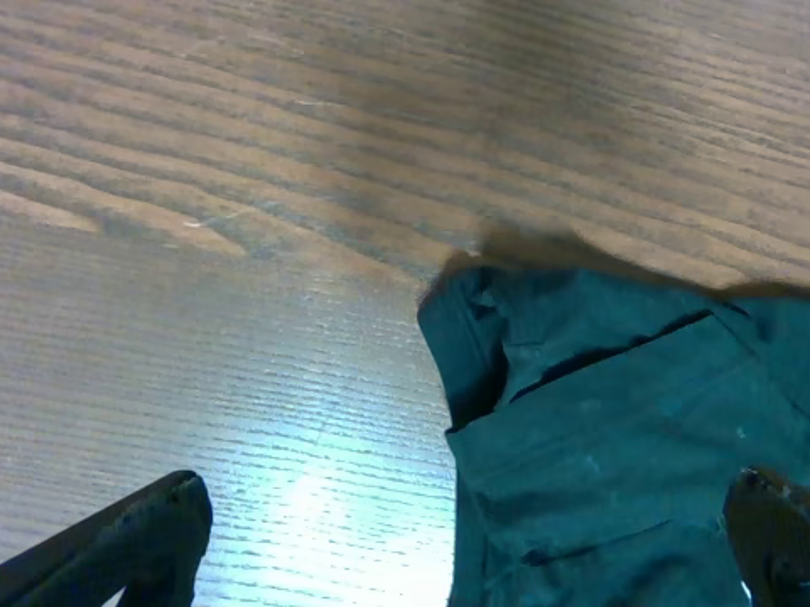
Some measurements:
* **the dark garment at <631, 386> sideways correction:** 6.8 centimetres to the right
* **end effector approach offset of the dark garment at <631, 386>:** 12.0 centimetres
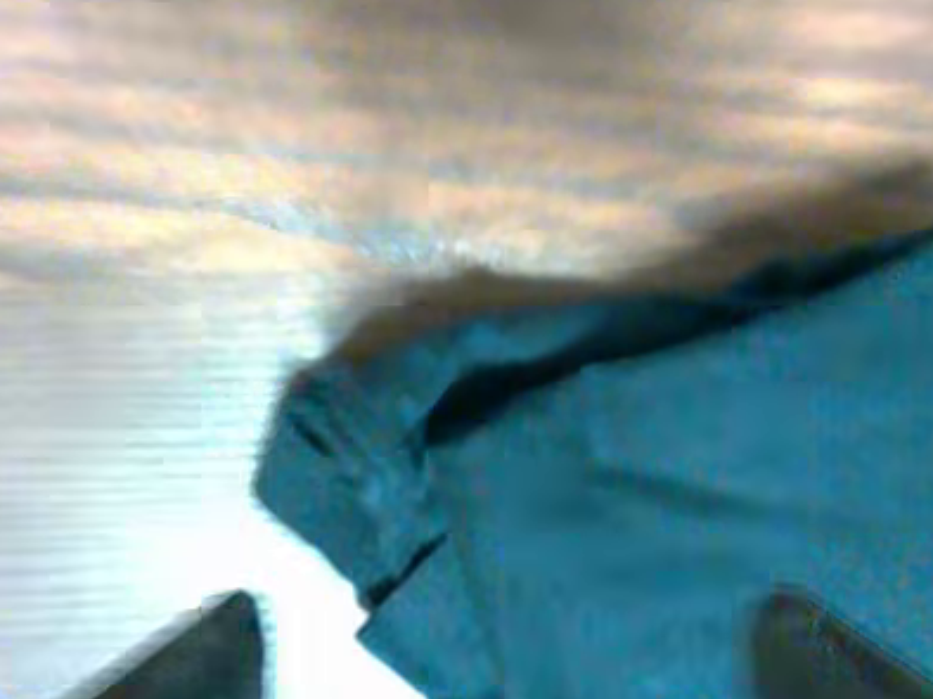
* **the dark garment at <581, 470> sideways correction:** 2.0 centimetres to the right
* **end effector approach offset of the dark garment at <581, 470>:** 10.3 centimetres
